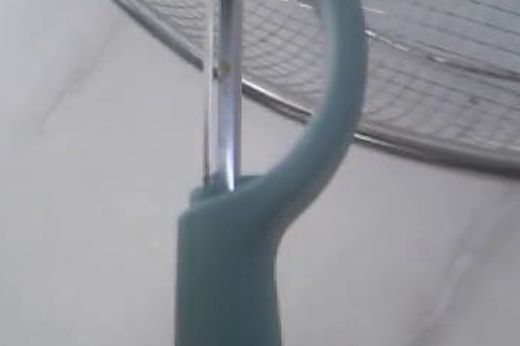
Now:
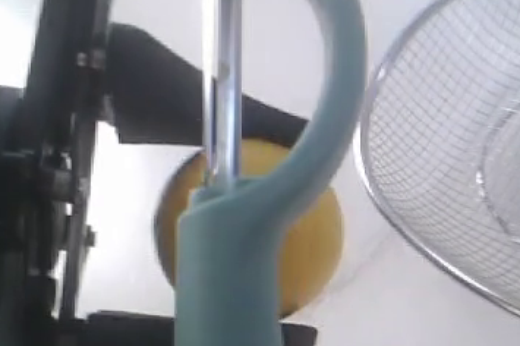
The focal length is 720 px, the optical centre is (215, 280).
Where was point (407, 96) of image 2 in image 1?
out of view
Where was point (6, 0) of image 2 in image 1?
out of view
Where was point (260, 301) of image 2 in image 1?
moved
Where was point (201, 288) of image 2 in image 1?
moved
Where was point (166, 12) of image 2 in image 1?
out of view
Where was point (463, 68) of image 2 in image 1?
out of view
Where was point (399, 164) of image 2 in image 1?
out of view
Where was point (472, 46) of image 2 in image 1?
out of view
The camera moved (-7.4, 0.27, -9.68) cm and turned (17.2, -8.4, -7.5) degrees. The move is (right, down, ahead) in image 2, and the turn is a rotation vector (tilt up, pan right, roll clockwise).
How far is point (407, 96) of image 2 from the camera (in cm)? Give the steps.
Same point in image 1: out of view, so can't triangulate
Estimated depth ≈ 40.6 cm
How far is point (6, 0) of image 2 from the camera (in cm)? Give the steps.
Same point in image 1: out of view, so can't triangulate
Estimated depth ≈ 80.9 cm
